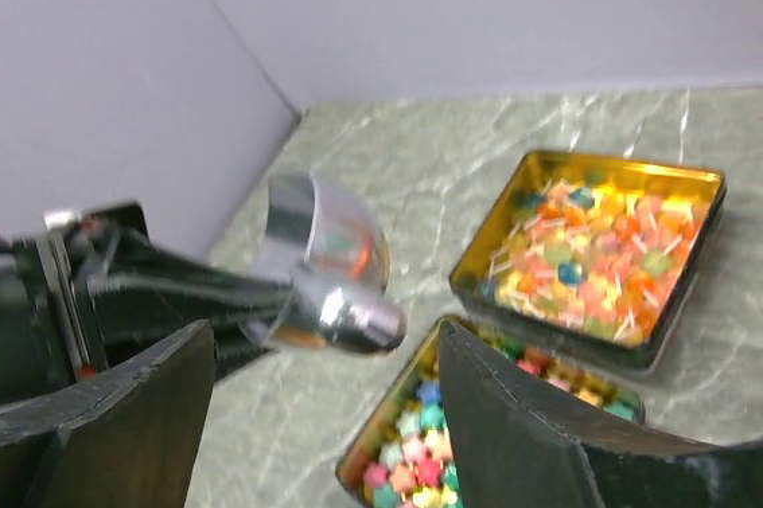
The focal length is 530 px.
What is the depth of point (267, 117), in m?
0.862
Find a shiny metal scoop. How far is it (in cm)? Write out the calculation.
Location: (324, 249)
Edges: (323, 346), (335, 186)
Apparent size = sqrt((335 - 323)^2 + (346 - 186)^2) = 160 px
Actual size: about 5.3 cm
Distance = focal length * actual size / apparent size = 530 * 5.3 / 160 = 17.6 cm
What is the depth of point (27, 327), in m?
0.189
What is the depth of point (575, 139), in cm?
56.8
